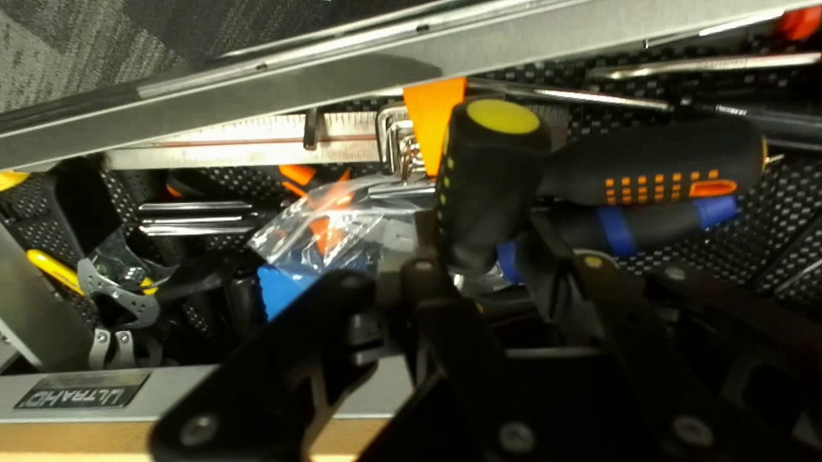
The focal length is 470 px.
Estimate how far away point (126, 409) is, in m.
0.28
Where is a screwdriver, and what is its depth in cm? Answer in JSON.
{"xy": [498, 154], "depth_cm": 13.4}
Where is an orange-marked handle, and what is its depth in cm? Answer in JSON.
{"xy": [661, 167], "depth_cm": 19.4}
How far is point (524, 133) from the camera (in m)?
0.14
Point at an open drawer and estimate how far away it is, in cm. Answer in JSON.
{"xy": [257, 93], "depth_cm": 19.6}
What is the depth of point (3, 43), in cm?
111.8
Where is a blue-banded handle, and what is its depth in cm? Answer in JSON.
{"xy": [616, 231], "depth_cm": 21.6}
